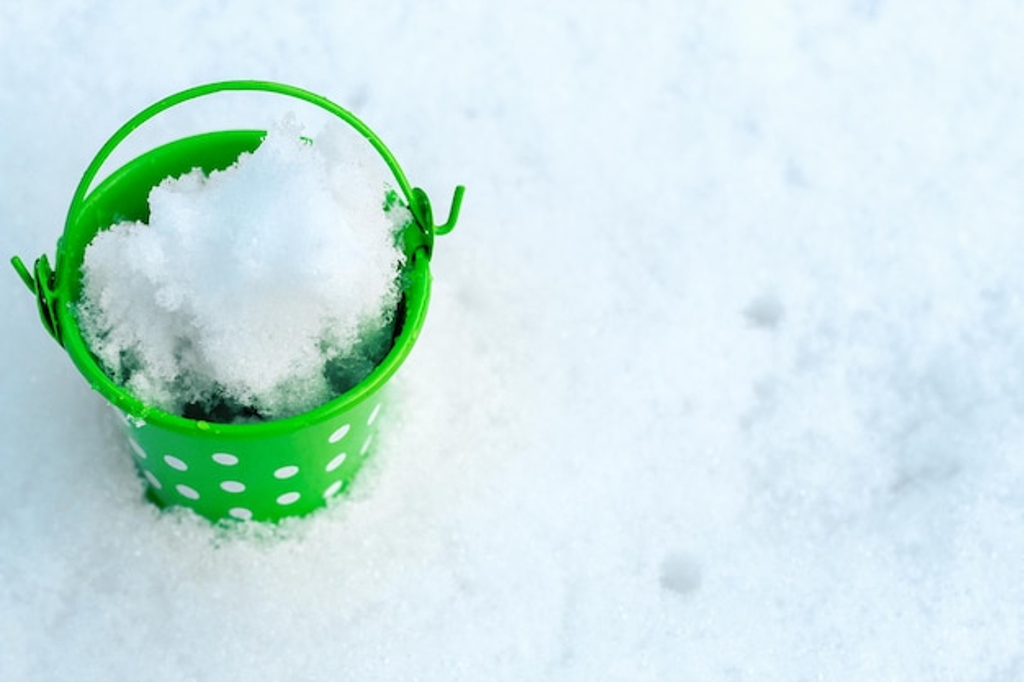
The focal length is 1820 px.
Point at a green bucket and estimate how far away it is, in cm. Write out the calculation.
Position in the image: (211, 447)
Endpoints: (146, 110), (296, 512)
Size in pixels = sqrt((296 - 146)**2 + (512 - 110)**2) = 429 px
Real size ~ 9.1 cm
Depth = focal length * real size / size in pixels = 1820 * 9.1 / 429 = 38.6 cm
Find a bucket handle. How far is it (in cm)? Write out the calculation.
Position in the image: (411, 192)
Endpoints: (12, 260), (460, 185)
Size in pixels = sqrt((460 - 12)**2 + (260 - 185)**2) = 454 px
Real size ~ 9.2 cm
Depth = focal length * real size / size in pixels = 1820 * 9.2 / 454 = 36.9 cm
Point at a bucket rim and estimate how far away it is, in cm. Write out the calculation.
Position in the image: (224, 429)
Endpoints: (54, 298), (408, 354)
Size in pixels = sqrt((408 - 54)**2 + (354 - 298)**2) = 358 px
Real size ~ 7.2 cm
Depth = focal length * real size / size in pixels = 1820 * 7.2 / 358 = 36.6 cm
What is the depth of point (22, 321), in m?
0.43
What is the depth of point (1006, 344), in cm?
45.5
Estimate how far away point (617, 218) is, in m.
0.47
